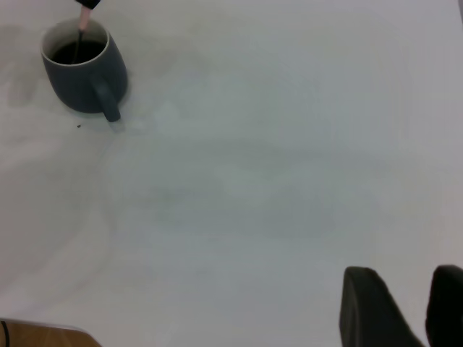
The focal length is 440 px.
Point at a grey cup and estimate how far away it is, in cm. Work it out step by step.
Pixel: (92, 86)
Endpoints: (52, 86), (122, 58)
Size in pixels = √((122 - 52)² + (86 - 58)²) = 75 px
Actual size ≈ 9.2 cm
Depth = focal length · actual size / size in pixels = 440 · 9.2 / 75 = 54.0 cm
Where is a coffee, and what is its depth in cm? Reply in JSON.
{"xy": [89, 48], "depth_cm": 56.4}
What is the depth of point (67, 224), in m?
0.51
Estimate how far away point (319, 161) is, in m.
0.55
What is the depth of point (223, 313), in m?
0.46
